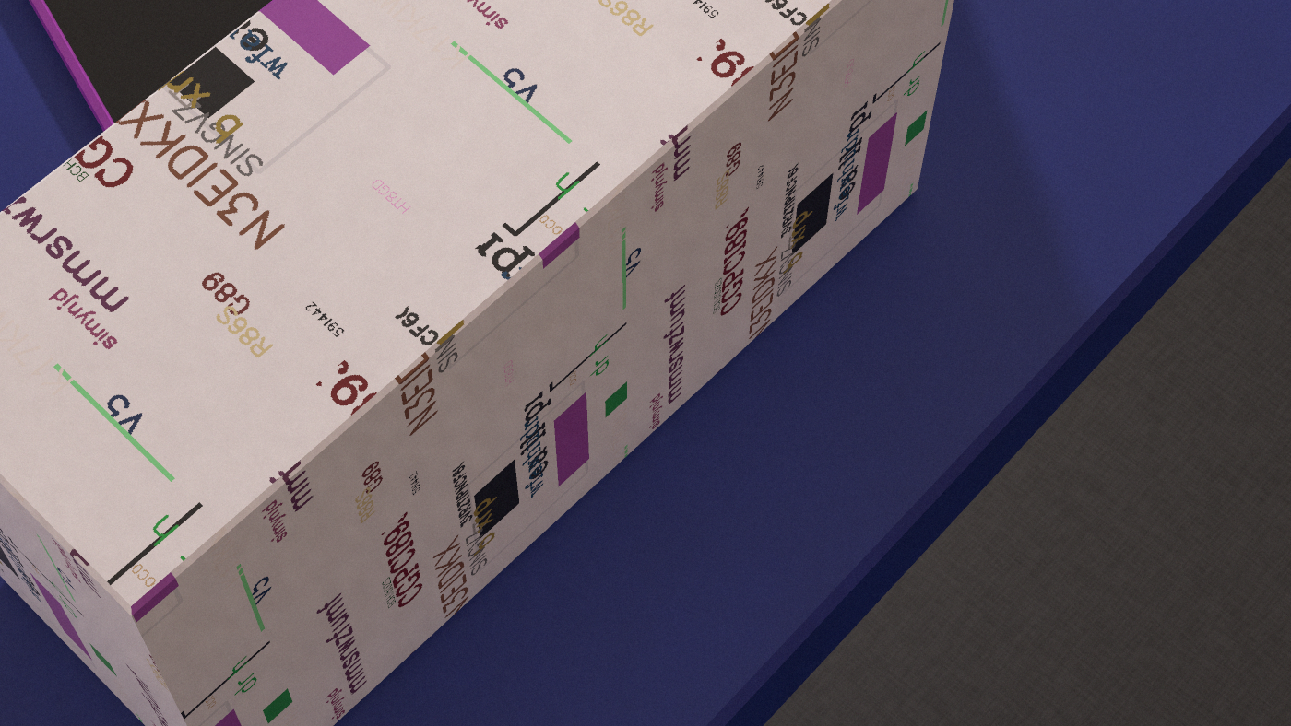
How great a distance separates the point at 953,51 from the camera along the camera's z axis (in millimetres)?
485

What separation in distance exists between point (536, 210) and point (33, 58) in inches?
6.63

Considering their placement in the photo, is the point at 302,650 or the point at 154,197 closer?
the point at 154,197

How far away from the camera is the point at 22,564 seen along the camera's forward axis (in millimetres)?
390

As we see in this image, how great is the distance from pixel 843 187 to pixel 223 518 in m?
0.15

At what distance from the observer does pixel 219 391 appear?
1.128 feet

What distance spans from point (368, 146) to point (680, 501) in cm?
10.7

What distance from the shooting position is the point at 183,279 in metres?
0.35

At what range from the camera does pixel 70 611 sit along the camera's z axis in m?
0.38

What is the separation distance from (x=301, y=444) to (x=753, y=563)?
118mm

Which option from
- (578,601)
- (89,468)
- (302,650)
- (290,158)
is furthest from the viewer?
(578,601)

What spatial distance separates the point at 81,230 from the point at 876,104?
0.14 metres

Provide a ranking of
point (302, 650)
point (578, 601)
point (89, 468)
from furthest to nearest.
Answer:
1. point (578, 601)
2. point (302, 650)
3. point (89, 468)

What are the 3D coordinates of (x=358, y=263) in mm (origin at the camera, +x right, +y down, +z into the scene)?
(-42, -14, 353)

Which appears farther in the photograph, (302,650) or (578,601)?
(578,601)

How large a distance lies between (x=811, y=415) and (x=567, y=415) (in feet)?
0.20

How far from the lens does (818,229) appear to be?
440 mm

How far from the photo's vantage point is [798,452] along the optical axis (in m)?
0.44

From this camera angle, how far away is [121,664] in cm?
38.1

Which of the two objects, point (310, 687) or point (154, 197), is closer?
point (154, 197)

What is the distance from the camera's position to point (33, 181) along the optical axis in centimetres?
47.0

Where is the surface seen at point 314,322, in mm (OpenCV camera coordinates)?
(-47, -6, 349)

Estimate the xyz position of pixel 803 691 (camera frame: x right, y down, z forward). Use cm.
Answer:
(7.4, 15.4, 114.1)
